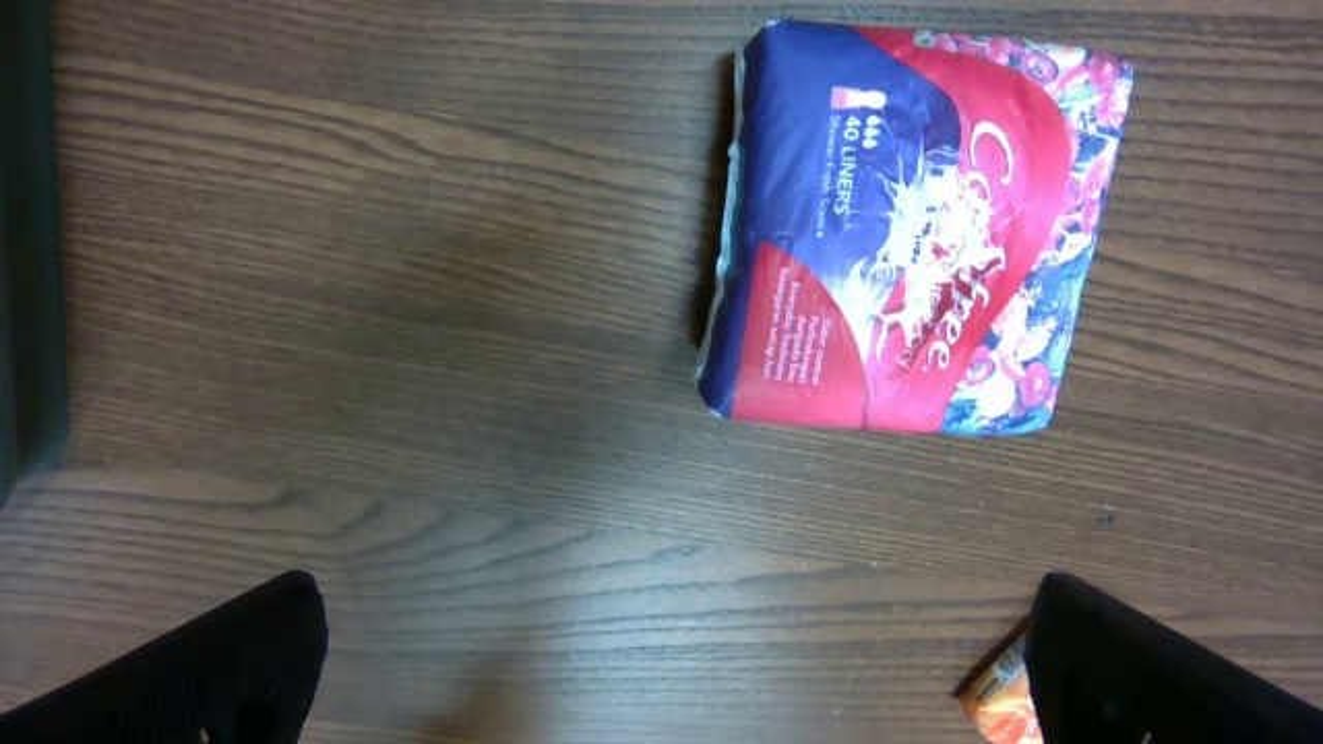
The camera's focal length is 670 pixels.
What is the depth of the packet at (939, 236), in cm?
22.1
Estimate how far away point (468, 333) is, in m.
0.278
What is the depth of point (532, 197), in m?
0.265
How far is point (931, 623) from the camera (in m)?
0.323
